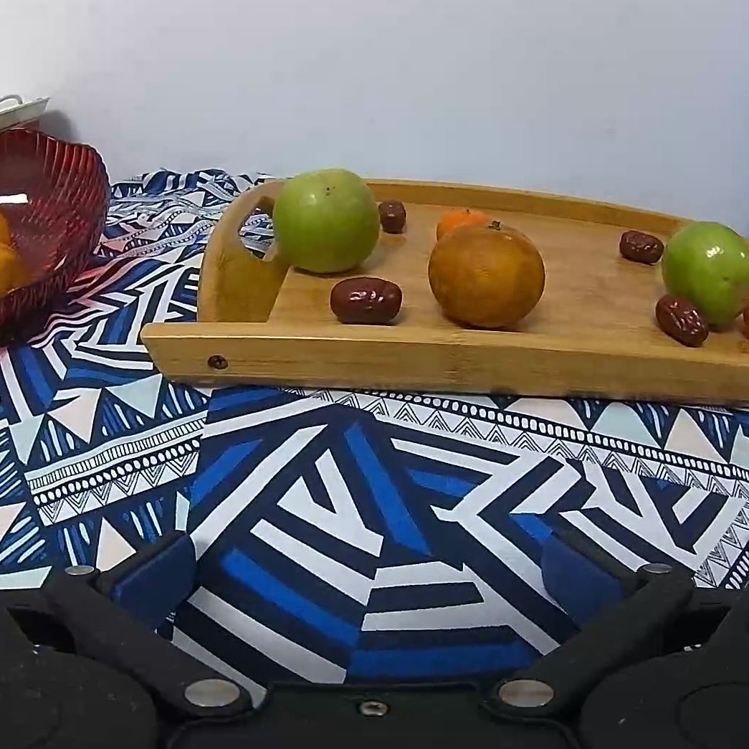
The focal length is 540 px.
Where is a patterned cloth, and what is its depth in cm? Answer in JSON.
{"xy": [368, 534], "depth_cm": 16.4}
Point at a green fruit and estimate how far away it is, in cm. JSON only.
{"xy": [325, 213], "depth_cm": 25.3}
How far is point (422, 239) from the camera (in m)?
0.336
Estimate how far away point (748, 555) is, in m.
0.152
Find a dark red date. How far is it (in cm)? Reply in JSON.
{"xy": [373, 301], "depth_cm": 22.8}
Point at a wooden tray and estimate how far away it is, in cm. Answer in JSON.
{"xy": [257, 307], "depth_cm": 24.1}
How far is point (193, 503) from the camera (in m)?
0.172
